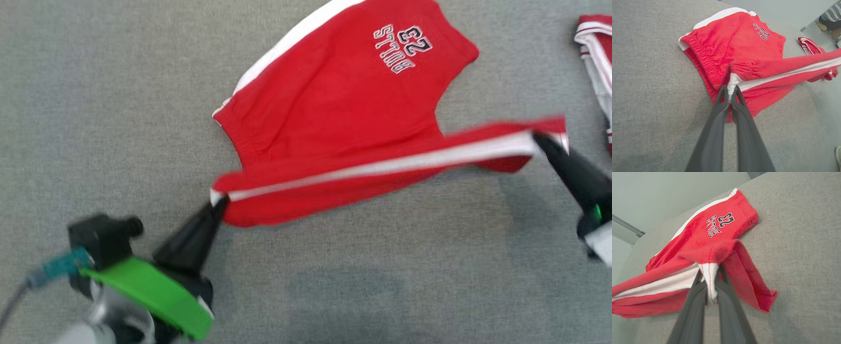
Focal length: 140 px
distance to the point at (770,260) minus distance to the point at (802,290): 3 cm
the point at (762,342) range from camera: 16 cm
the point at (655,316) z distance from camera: 25 cm
